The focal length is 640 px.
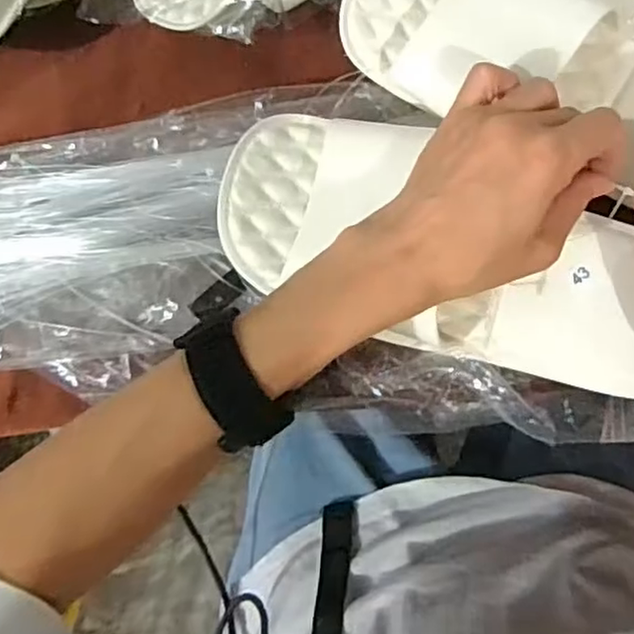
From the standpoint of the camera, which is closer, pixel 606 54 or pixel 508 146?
pixel 508 146

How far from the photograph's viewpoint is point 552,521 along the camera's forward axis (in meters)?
0.495

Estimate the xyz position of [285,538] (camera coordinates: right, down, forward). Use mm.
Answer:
(-19, 168, 577)

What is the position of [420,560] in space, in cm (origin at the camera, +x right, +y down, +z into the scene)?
(8.1, 16.9, 51.4)

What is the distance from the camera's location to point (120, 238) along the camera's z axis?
15.64 inches

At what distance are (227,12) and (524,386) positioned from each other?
11.47 inches

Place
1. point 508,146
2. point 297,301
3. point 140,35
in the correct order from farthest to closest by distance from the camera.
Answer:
1. point 140,35
2. point 297,301
3. point 508,146

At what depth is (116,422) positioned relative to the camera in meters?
0.283

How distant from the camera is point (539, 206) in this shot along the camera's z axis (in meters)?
0.254

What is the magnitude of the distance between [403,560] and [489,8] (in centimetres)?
39.8

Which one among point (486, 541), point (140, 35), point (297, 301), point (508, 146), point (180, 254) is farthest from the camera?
point (486, 541)

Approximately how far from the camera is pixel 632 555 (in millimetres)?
483

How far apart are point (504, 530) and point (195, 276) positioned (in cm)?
29.8

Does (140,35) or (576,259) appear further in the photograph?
(140,35)

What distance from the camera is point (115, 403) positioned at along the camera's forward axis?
0.284 meters

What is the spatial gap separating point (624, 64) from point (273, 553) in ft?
1.491

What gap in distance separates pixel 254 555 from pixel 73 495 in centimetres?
33.7

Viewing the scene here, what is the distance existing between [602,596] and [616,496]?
84mm

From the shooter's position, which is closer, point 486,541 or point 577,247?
point 577,247

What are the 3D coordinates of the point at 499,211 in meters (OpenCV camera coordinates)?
(0.076, -0.044, 0.254)

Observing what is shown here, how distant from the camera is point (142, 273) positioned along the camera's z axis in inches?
15.46

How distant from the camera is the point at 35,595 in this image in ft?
0.950

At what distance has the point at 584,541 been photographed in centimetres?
48.5
